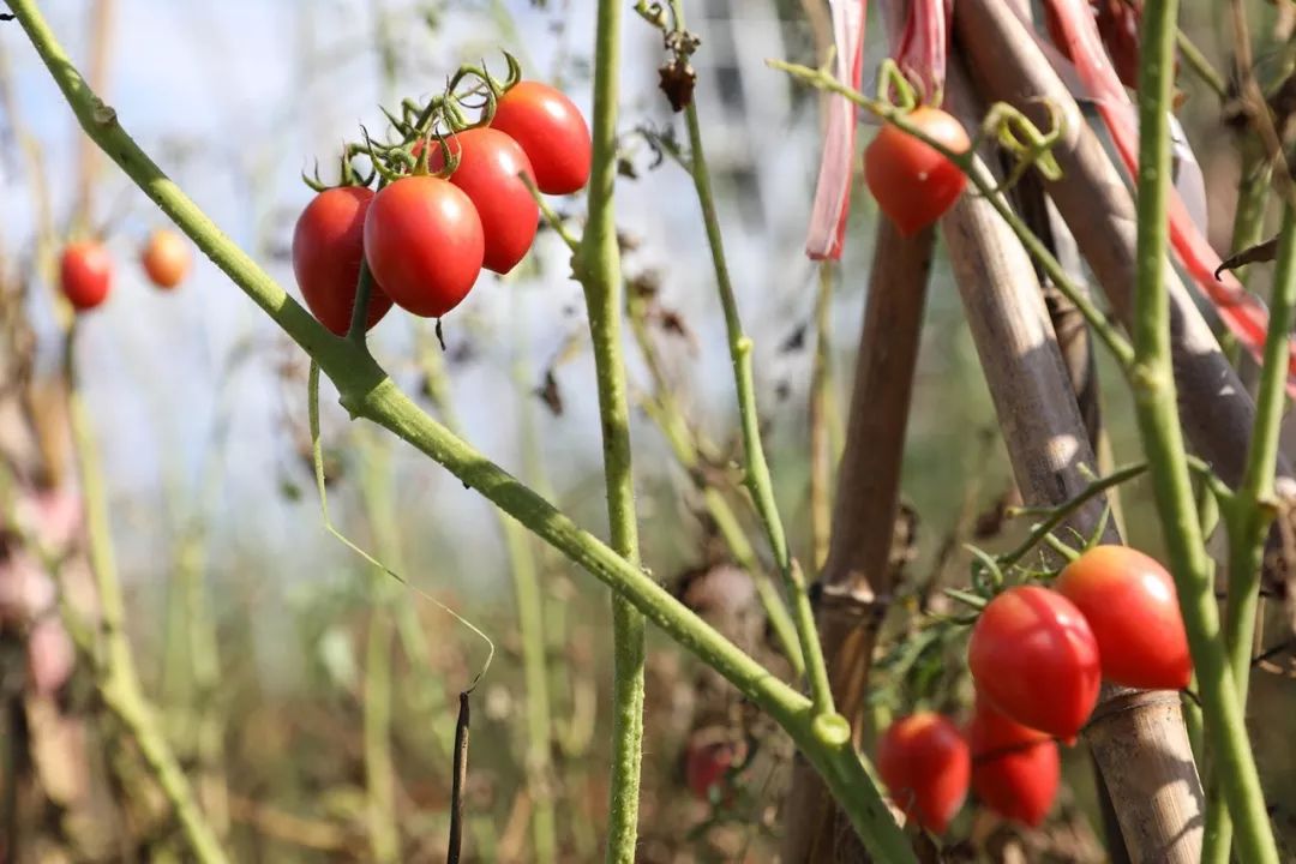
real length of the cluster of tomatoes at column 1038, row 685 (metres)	0.084
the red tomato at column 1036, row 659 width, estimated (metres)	0.030
